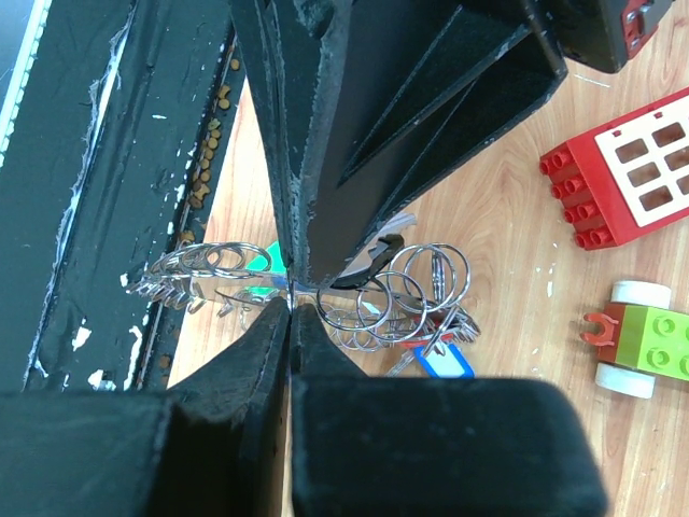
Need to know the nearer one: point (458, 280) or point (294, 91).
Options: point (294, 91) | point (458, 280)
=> point (294, 91)
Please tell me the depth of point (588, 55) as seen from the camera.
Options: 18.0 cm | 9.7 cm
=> 9.7 cm
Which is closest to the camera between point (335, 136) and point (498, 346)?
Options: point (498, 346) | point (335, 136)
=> point (335, 136)
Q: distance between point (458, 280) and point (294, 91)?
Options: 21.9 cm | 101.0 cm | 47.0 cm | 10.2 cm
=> 21.9 cm
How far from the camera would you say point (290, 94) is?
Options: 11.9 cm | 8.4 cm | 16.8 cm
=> 8.4 cm
